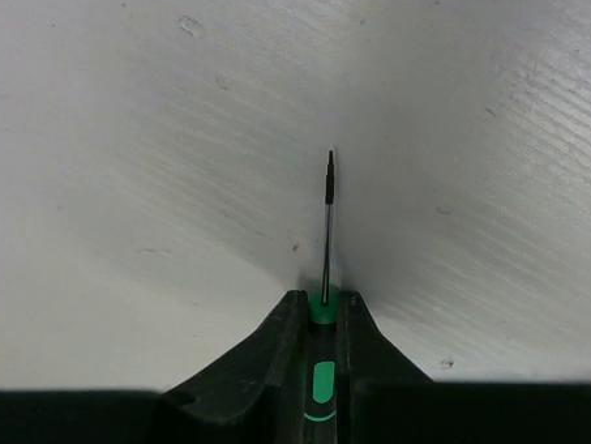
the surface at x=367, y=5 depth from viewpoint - 94 millimeters
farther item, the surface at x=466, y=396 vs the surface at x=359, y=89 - the surface at x=359, y=89
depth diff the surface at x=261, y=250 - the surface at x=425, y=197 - 26 millimeters
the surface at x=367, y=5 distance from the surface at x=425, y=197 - 44 millimeters
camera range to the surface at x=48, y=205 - 155 millimeters
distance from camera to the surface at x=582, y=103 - 93 millimeters
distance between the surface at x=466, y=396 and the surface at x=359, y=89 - 82 millimeters
